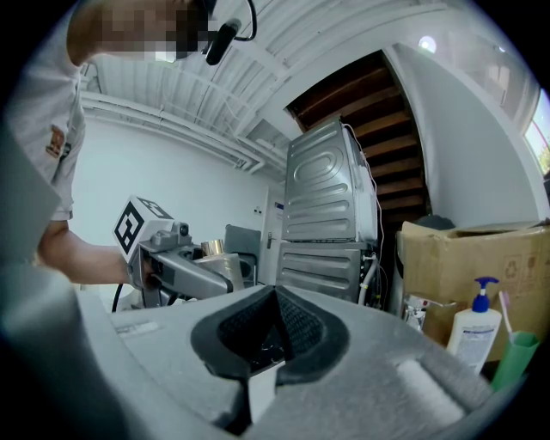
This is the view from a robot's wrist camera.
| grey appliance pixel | x=326, y=215 |
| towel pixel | no towel in view |
